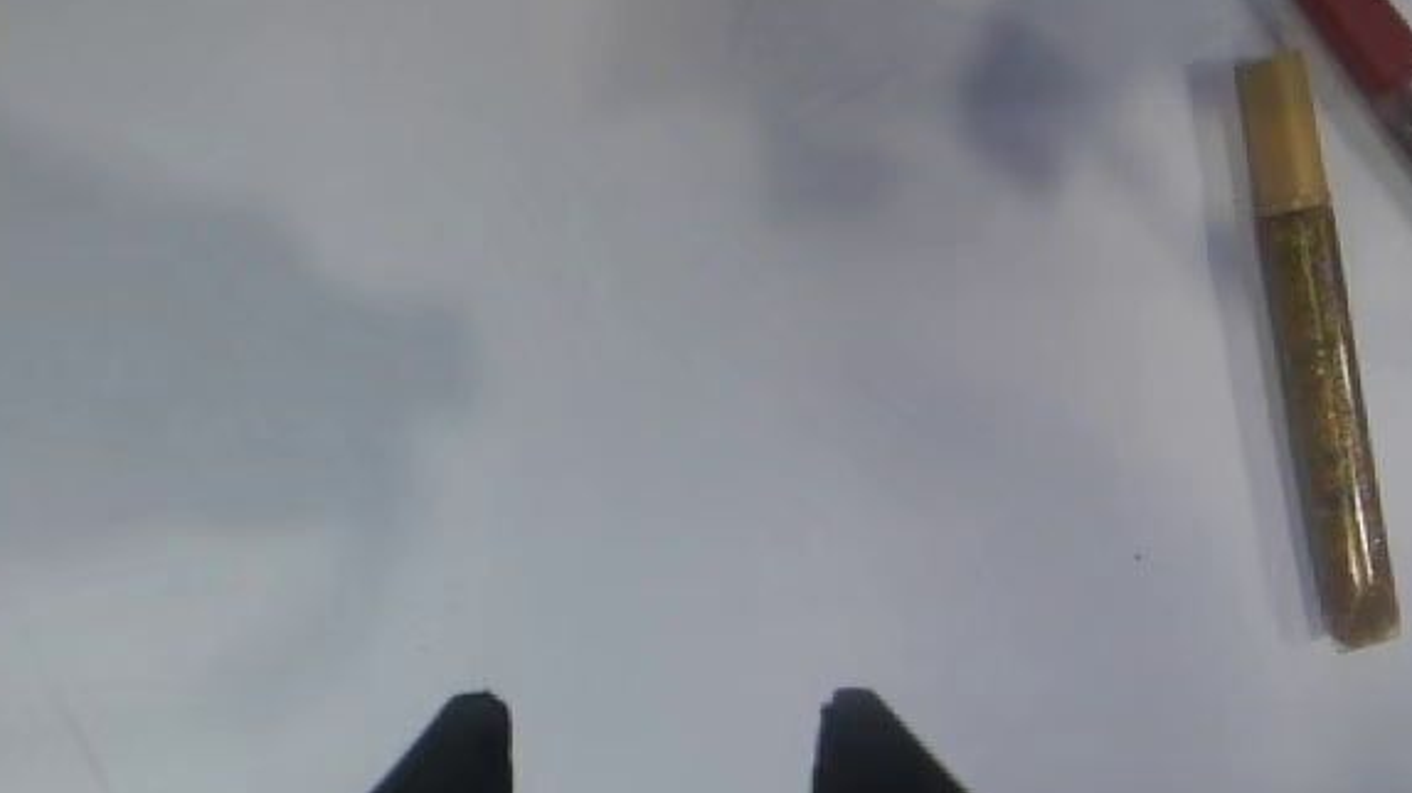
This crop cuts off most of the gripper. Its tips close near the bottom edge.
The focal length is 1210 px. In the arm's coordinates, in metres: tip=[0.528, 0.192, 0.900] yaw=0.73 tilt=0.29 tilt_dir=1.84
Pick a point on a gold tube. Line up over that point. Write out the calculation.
Gold tube: at (1312, 350)
Going straight down, the gripper lands at: (569, 545)
Gap right in the image ≈ 0.156 m
Gap up in the image ≈ 0.040 m
Image right, in the arm's axes = (cos(yaw), sin(yaw)) = (cos(0.73), sin(0.73)) = (0.745, 0.667)
Image up, in the arm's axes = (-sin(yaw), cos(yaw)) = (-0.667, 0.745)
Move = gap right × image right + gap up × image up = 0.156 × (0.745, 0.667) + 0.040 × (-0.667, 0.745) = (0.090, 0.134) m
Target = tip + move = (0.528, 0.192) + (0.090, 0.134) = (0.618, 0.326) m
Length of the move = √(0.090² + 0.134²) = 0.161 m
Lined up to begin with (within 0.02 m)? 0.161 ≥ 0.02, so no
